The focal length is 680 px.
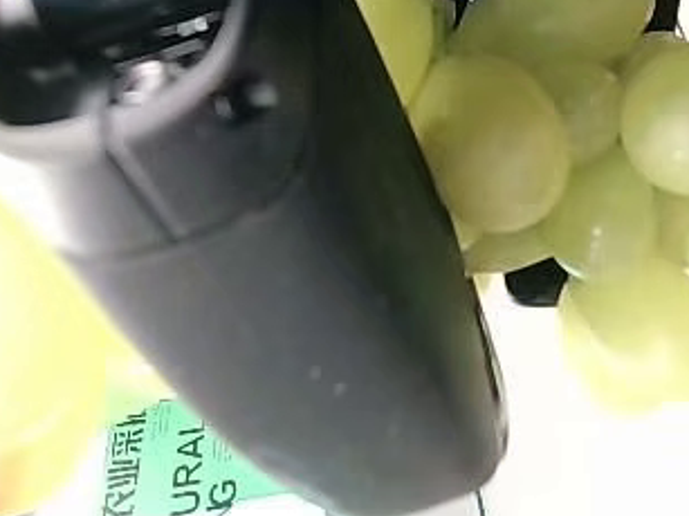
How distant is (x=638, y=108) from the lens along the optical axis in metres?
0.08

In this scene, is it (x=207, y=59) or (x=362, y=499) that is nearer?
(x=207, y=59)

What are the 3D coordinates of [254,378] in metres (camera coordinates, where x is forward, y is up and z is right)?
(0.073, -0.012, -0.009)

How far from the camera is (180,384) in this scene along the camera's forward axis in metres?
0.07

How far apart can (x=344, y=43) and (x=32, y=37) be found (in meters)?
0.03

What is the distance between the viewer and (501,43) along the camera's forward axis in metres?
0.09

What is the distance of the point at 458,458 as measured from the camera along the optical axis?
90 mm

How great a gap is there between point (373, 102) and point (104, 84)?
2.3cm

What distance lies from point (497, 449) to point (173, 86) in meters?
0.07

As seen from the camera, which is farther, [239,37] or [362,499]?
[362,499]

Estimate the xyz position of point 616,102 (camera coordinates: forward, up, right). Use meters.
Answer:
(0.087, 0.021, 0.037)

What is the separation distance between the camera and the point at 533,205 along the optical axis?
3.37 inches

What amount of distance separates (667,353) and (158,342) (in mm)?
74

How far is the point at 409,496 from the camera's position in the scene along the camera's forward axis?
0.301 feet

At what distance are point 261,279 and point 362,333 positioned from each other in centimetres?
1.3

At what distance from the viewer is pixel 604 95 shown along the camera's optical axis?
8.7cm

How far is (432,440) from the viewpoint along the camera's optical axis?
86 millimetres

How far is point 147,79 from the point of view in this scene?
5.5 centimetres

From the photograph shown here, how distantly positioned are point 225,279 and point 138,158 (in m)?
0.01

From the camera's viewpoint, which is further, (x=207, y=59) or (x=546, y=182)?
(x=546, y=182)

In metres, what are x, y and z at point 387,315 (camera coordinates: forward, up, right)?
(0.071, -0.006, 0.005)
